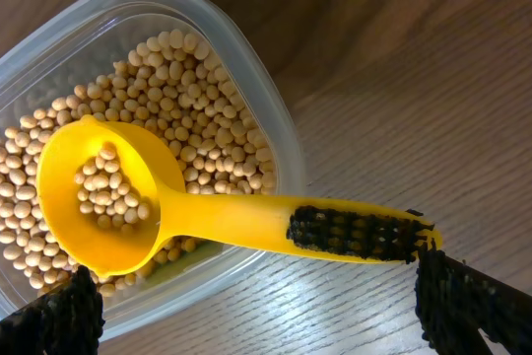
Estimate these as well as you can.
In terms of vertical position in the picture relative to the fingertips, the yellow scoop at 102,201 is further up.
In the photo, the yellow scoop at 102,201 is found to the left of the gripper.
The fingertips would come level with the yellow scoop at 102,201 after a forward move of 6.5 cm.
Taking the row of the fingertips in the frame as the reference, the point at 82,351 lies below it.
